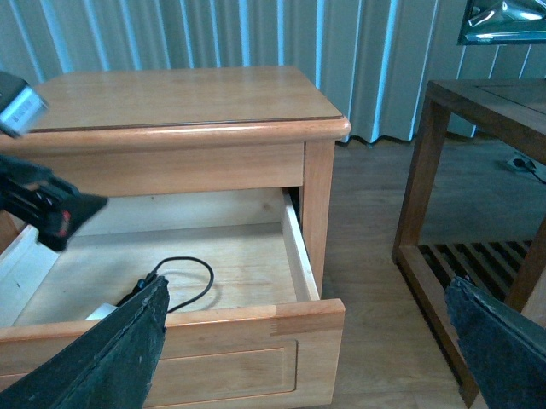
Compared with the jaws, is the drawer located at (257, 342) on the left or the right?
left
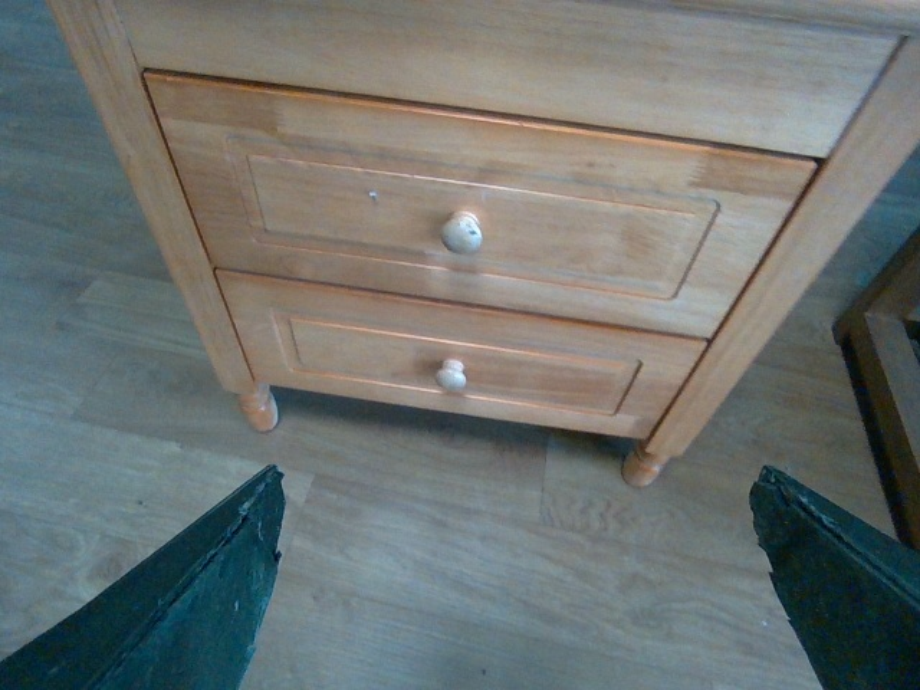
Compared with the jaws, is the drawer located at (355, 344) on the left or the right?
left
